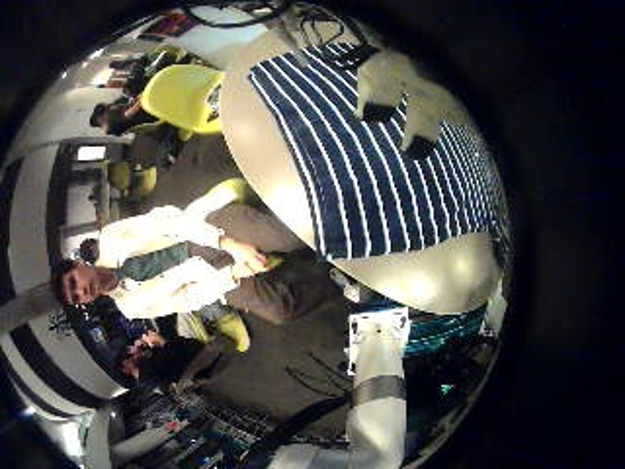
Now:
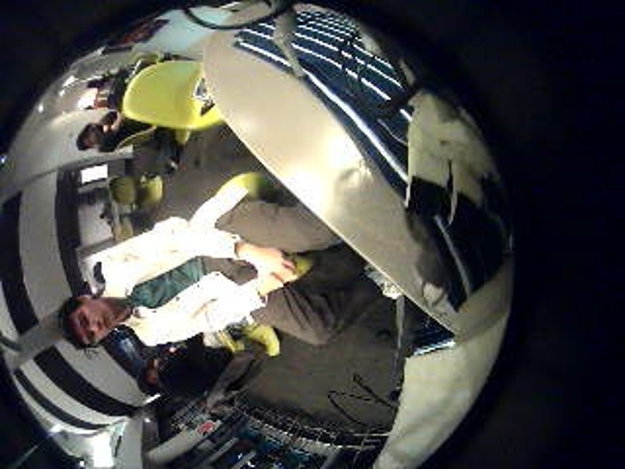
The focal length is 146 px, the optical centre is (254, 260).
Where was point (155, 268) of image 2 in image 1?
[147, 246]
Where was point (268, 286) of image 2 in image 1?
[241, 272]
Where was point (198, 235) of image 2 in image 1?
[189, 223]
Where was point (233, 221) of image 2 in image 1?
[220, 218]
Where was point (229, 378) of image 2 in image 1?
[199, 365]
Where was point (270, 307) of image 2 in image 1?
[241, 291]
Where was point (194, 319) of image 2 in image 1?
[173, 297]
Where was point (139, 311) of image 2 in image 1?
[125, 283]
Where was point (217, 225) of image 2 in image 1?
[206, 219]
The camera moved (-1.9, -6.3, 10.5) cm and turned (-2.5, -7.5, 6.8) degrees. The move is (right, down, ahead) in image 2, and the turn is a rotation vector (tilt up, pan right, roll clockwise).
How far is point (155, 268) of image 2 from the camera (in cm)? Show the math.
Match in image 1: (147, 246)
Lens distortion: too large to triangulate
Depth ≈ 45.0 cm
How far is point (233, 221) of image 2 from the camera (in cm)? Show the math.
Match in image 1: (220, 218)
Lens distortion: small
With the camera's turn undone = (220, 218) rotated by (2.5, 7.5, -6.8) degrees = (234, 215)
Disparity in y = 215 - 221 = -6 px, too small to triangulate
Depth ≈ 44.8 cm
